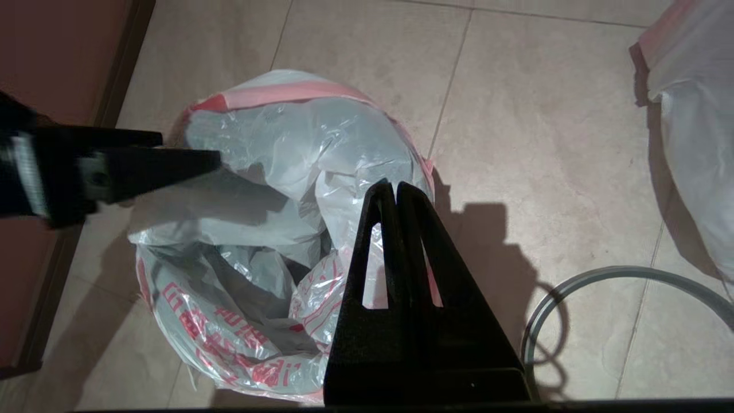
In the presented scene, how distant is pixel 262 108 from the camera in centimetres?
30.1

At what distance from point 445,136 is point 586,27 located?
9.45 inches

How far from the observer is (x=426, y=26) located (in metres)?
0.565

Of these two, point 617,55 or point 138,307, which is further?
point 138,307

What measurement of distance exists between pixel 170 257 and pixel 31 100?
52.8 cm

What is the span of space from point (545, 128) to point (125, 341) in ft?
2.527

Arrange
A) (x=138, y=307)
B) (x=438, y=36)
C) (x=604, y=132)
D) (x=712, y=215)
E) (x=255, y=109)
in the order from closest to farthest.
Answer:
1. (x=255, y=109)
2. (x=712, y=215)
3. (x=604, y=132)
4. (x=438, y=36)
5. (x=138, y=307)

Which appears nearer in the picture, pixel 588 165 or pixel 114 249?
pixel 588 165

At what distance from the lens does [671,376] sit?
1.427ft

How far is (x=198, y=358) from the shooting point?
0.287m

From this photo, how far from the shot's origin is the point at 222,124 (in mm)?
311

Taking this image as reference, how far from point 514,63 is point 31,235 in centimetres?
87.7

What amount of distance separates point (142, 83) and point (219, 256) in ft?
1.719

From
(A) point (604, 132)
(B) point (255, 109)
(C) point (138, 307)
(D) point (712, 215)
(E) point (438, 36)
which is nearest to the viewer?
(B) point (255, 109)

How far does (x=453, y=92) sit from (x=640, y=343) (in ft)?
1.327

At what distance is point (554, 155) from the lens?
0.496 meters

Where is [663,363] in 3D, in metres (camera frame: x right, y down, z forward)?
(0.354, 0.188, 0.438)

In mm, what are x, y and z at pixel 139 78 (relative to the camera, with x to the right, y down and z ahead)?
(-447, -252, 715)

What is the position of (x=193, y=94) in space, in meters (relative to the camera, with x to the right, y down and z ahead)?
(-0.321, -0.206, 0.675)

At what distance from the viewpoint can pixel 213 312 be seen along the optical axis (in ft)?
0.990

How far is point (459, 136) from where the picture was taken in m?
0.533

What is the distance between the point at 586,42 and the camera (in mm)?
502

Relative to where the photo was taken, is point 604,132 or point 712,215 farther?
point 604,132
